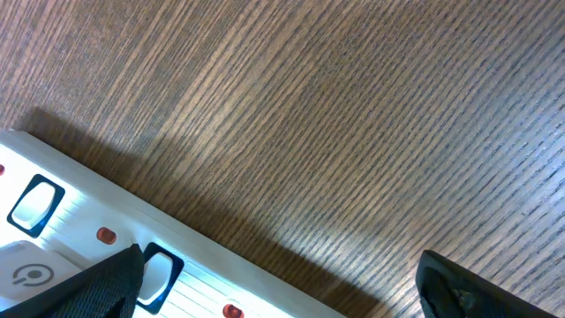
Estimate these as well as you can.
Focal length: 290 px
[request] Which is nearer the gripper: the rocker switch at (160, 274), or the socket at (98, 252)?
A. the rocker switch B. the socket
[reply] A.
